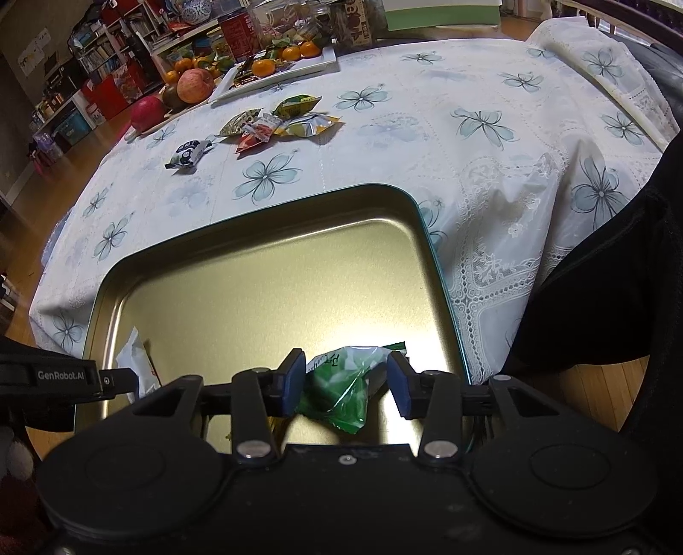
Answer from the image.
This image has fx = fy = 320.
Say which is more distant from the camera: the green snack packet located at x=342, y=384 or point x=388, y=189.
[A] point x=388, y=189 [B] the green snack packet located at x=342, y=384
A
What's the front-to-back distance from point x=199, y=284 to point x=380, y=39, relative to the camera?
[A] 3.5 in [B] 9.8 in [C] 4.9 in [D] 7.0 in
B
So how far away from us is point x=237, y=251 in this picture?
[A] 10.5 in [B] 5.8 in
A
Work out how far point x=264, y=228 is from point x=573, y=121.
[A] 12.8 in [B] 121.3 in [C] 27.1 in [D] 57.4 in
A
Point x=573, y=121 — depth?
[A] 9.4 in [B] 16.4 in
A
